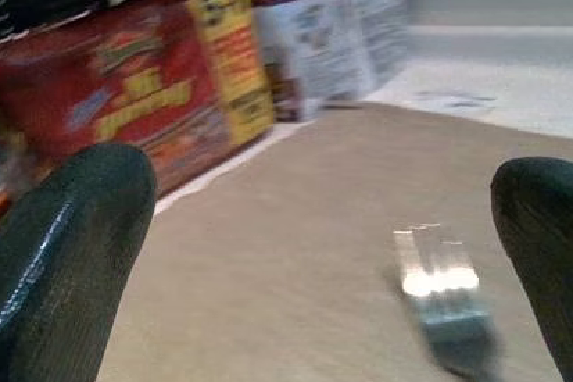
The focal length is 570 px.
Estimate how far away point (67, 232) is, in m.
0.068
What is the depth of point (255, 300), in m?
0.265
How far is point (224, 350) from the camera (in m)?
0.239
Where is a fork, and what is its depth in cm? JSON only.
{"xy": [454, 324], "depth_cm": 22.7}
